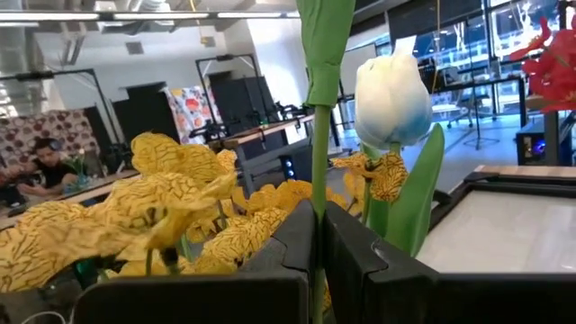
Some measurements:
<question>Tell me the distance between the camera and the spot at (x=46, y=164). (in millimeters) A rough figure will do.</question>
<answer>2383 millimeters</answer>
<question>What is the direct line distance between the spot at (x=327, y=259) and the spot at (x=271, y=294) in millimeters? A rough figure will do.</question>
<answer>57 millimeters</answer>
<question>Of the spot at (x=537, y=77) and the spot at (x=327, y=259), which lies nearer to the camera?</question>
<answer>the spot at (x=327, y=259)</answer>
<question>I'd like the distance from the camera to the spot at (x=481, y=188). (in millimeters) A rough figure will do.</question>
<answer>675 millimeters</answer>
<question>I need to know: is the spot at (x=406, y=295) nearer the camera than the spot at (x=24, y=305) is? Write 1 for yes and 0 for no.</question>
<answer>1</answer>
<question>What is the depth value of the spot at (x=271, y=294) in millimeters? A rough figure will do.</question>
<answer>35 millimeters</answer>
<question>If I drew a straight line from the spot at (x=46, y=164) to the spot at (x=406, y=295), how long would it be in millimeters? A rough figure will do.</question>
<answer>3105 millimeters</answer>
